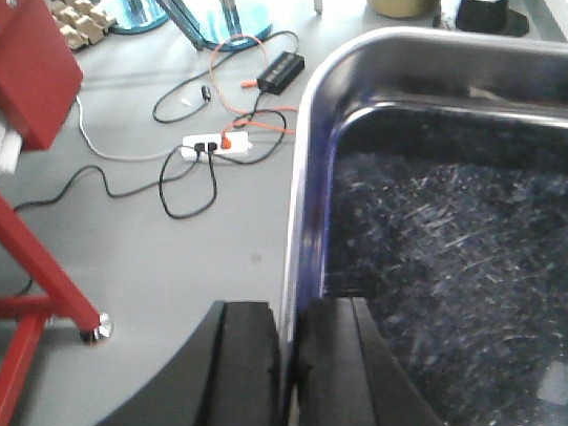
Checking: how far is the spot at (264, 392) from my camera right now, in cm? 8.8 cm
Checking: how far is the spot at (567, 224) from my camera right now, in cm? 20.9 cm
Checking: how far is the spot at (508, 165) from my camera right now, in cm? 21.3 cm
